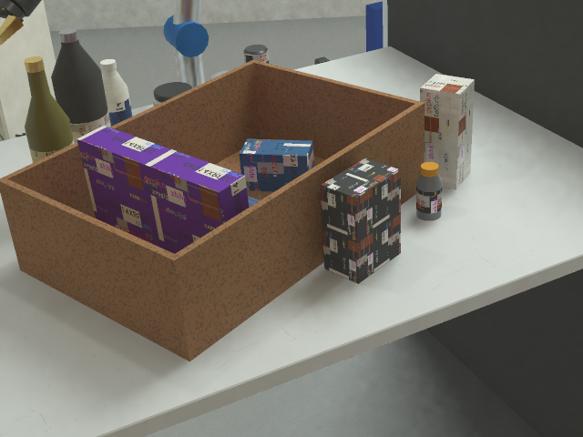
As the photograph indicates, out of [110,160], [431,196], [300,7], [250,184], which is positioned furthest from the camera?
[300,7]

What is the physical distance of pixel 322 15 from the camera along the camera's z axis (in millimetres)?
4943

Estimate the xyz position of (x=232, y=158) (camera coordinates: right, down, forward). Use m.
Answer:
(-0.117, -0.119, 1.792)

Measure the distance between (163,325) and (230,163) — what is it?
1.880 ft

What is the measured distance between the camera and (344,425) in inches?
88.13

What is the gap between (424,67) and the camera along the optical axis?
7.060 ft

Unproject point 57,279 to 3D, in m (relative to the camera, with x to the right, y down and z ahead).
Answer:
(-0.367, 0.095, 1.418)

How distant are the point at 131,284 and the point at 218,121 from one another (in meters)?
0.555

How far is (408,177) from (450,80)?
0.614ft

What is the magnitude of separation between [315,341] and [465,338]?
116.6cm

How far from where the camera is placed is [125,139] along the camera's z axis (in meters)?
1.427

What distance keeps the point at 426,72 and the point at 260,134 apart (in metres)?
0.499

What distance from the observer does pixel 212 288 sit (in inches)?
49.41

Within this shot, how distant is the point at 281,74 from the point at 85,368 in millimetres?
733

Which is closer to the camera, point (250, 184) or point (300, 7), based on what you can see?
point (250, 184)

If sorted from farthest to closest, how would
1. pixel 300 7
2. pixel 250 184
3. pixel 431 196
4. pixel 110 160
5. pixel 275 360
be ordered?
pixel 300 7, pixel 250 184, pixel 431 196, pixel 110 160, pixel 275 360

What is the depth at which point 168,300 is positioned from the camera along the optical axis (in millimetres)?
1231

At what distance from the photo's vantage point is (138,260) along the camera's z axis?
123.6cm

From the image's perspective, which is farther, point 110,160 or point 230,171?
point 110,160

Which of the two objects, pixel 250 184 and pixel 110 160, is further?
pixel 250 184

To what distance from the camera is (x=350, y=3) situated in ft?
16.089

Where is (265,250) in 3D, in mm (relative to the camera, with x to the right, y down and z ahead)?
(-38, 48, 1326)

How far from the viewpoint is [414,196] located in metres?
1.626
